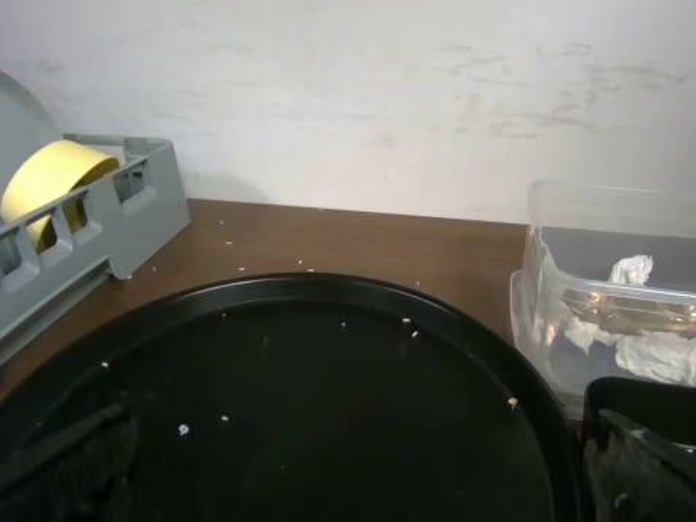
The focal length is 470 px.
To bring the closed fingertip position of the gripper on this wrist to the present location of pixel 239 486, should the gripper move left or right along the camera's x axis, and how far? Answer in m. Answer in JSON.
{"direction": "left", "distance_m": 0.064}

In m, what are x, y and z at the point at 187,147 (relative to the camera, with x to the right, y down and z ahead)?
(-0.219, -0.156, 0.647)

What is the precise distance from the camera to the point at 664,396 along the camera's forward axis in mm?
288

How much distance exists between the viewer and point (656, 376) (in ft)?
0.97

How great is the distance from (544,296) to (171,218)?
43.7cm

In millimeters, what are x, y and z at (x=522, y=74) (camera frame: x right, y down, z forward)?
(198, -211, 525)

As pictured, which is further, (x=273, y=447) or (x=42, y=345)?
(x=42, y=345)

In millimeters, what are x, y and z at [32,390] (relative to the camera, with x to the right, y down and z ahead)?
(-216, 89, 325)

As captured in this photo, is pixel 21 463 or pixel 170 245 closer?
pixel 21 463

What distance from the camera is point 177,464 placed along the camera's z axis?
287mm

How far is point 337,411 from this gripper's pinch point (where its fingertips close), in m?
0.24

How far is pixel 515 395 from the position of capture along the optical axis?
1.076 ft

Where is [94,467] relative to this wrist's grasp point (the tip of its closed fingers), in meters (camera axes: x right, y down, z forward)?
(-0.046, 0.001, -0.013)

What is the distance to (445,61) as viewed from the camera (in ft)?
1.75

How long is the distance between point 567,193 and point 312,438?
0.39m

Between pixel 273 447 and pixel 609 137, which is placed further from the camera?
pixel 609 137

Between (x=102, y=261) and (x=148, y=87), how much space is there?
0.29 metres

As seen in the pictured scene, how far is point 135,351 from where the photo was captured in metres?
0.38

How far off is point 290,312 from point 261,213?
241 millimetres

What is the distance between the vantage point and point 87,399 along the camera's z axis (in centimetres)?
33.5

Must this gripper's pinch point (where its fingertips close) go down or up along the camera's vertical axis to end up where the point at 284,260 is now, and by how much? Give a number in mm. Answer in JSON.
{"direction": "up", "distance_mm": 35}

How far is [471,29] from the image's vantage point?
1.683 ft

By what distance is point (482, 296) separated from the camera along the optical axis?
454 mm

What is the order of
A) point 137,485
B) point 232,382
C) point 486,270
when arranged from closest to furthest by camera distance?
point 137,485
point 232,382
point 486,270

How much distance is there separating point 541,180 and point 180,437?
490mm

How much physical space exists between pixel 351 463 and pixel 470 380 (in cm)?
11.2

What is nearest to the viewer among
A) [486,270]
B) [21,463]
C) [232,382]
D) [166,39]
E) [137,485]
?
[21,463]
